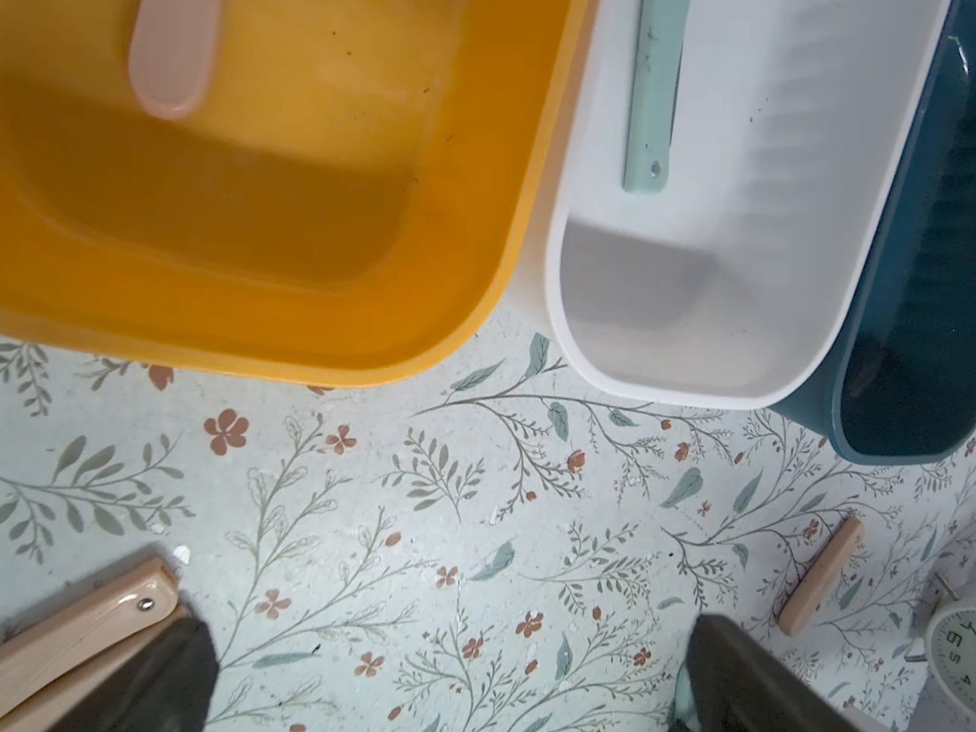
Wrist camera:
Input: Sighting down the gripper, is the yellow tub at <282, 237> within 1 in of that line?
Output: No
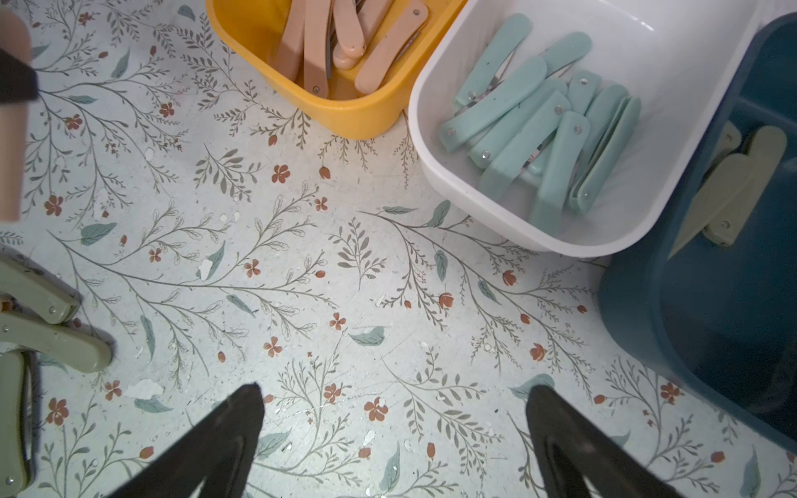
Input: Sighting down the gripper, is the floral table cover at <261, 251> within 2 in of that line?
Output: No
